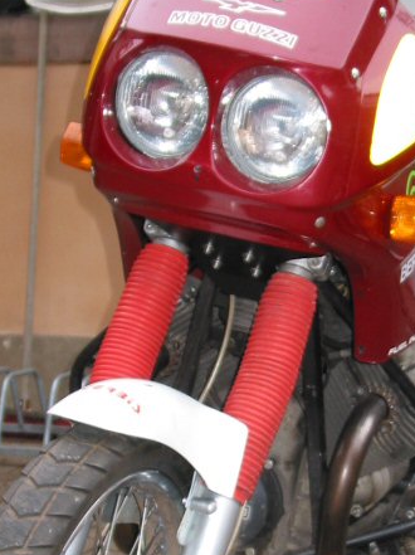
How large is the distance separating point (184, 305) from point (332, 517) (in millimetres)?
522

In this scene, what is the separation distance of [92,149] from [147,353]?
0.37 m

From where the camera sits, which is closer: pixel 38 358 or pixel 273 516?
pixel 273 516

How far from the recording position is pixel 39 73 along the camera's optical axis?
7.71m

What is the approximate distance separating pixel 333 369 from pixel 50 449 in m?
0.94

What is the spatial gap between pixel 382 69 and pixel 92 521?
36.6 inches

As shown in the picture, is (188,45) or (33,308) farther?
(33,308)

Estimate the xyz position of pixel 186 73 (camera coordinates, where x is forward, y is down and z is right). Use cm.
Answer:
(279, -34, -3)

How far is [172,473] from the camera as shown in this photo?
281 centimetres

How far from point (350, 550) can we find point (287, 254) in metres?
0.96

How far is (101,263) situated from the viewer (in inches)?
307

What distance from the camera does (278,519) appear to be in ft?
10.8

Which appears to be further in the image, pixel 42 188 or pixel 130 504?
pixel 42 188

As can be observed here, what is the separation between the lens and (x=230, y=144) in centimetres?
276

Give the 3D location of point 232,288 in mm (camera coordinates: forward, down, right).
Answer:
(3107, 22, 47)

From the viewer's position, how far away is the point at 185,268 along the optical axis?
2.94 metres

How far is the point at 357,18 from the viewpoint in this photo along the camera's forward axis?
2.84 metres

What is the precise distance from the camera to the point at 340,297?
317 centimetres

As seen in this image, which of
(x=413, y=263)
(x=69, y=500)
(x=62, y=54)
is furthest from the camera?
(x=62, y=54)

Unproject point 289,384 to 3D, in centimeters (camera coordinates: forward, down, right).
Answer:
(280, 18, 14)

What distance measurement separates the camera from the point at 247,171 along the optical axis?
2.75 metres

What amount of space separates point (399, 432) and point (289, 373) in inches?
30.7

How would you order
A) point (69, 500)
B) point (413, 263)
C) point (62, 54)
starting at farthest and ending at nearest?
point (62, 54)
point (413, 263)
point (69, 500)
